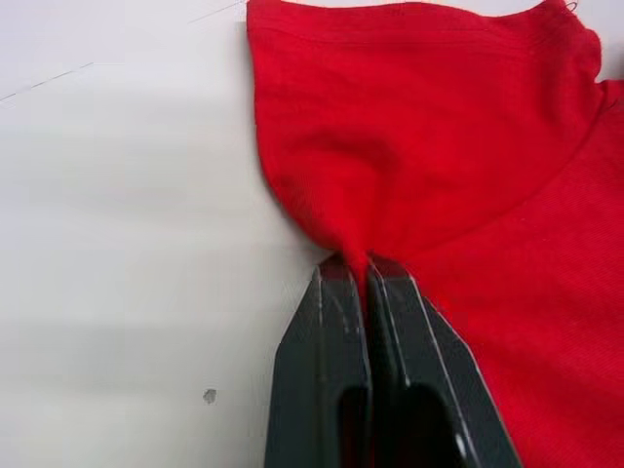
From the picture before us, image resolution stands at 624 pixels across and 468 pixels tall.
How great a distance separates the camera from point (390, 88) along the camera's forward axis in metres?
0.123

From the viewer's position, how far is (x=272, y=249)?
0.101m

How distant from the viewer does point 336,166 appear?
0.347 ft

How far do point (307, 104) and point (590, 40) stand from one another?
0.105 metres

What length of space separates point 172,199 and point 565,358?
0.350 ft

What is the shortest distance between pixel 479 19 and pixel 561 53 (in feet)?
0.100

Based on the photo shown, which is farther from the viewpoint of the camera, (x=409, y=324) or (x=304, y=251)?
(x=304, y=251)

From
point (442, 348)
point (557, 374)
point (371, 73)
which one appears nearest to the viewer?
point (442, 348)

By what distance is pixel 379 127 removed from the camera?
11.3 centimetres

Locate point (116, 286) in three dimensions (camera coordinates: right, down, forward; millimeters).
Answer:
(-49, 13, 96)

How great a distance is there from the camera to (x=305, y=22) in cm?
12.7

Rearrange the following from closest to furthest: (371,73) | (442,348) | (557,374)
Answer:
(442,348)
(557,374)
(371,73)

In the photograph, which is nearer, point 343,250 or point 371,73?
point 343,250

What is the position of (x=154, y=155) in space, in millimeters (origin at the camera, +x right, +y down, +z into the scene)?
(-47, -23, 113)

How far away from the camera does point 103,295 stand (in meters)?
0.095

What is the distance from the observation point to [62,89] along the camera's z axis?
128mm

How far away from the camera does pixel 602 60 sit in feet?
0.439

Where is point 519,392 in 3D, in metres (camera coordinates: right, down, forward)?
(0.047, 0.036, 0.086)

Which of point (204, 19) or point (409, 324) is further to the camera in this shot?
point (204, 19)

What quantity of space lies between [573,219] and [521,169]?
0.067 feet

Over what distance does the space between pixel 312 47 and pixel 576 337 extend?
0.366 feet

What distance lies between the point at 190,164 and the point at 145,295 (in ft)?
0.130

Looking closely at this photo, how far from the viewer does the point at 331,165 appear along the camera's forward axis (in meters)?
0.106
